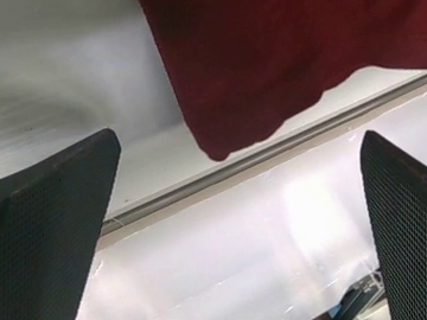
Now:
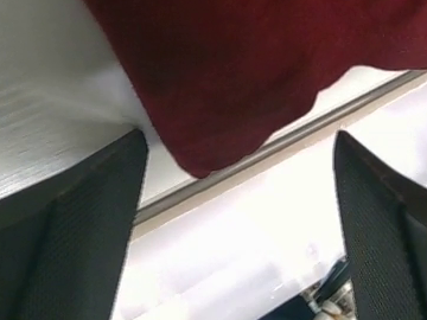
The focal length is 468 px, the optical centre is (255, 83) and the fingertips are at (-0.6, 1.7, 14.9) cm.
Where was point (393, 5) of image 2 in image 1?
[390, 6]
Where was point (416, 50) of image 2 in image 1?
[413, 49]
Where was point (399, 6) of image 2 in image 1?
[395, 7]
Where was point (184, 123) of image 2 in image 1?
[205, 101]
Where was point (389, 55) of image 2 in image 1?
[389, 53]
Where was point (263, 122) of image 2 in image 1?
[277, 110]
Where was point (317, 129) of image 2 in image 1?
[327, 130]
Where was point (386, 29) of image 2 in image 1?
[384, 28]
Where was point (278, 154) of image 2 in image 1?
[288, 152]
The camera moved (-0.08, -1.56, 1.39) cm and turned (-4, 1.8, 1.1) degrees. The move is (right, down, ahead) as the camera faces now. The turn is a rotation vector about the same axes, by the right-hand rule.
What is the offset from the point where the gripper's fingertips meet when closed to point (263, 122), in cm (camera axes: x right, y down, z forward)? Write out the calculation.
Same point in image 1: (277, 110)
Lens distortion: small
With the camera's turn undone = (277, 110) rotated by (4, -1.8, -1.1) degrees = (262, 77)
Shift in y = 77 − 122 = -45 px
Pixels from centre = 77 − 83 = -6 px
Depth = (focal length × move down − pixels from centre × move ahead) / shift = (468 × (-1.56) − (-6) × 1.39) / (-45) = (-730.08 − (-8.34)) / (-45) = -721.74 / (-45) = 16.0 cm
Right of the camera = (x − centre x) × depth / focal length = (263 − 255) × 16.0 / 468 = 0.3 cm
Down from the camera = (y − centre y) × depth / focal length = (122 − 83) × 16.0 / 468 = 1.3 cm
Offset = (right, down, depth) − fingertips = (0.3, 1.3, 16.0) − (-0.6, 1.7, 14.9) = (0.9, -0.4, 1.1) cm
Between the fingers? maybe
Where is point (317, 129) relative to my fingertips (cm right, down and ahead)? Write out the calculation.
Same point in image 1: (327, 130)
Lens distortion: small
With the camera's turn undone = (327, 130) rotated by (4, -1.8, -1.1) degrees = (312, 96)
Shift in y = 96 − 129 = -33 px
Pixels from centre = 96 − 83 = 13 px
Depth = (focal length × move down − pixels from centre × move ahead) / shift = (468 × (-1.56) − 13 × 1.39) / (-33) = (-730.08 − 18.07) / (-33) = -748.15 / (-33) = 22.7 cm
Right of the camera = (x − centre x) × depth / focal length = (317 − 255) × 22.7 / 468 = 3.0 cm
Down from the camera = (y − centre y) × depth / focal length = (129 − 83) × 22.7 / 468 = 2.2 cm
Offset = (right, down, depth) − fingertips = (3.0, 2.2, 22.7) − (-0.6, 1.7, 14.9) = (3.6, 0.5, 7.8) cm
Between the fingers? no
